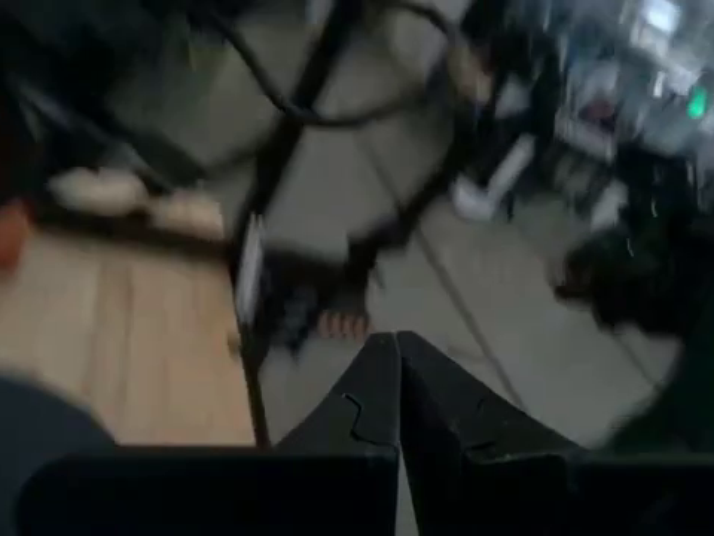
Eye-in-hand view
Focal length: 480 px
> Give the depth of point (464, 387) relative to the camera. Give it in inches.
The camera is 3.0 inches from point (464, 387).
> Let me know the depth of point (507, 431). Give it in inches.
Maybe 2.5 inches.
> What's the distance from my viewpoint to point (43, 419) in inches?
Its depth is about 19.2 inches.
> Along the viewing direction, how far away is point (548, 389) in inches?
Roughly 108.4 inches from the viewpoint.
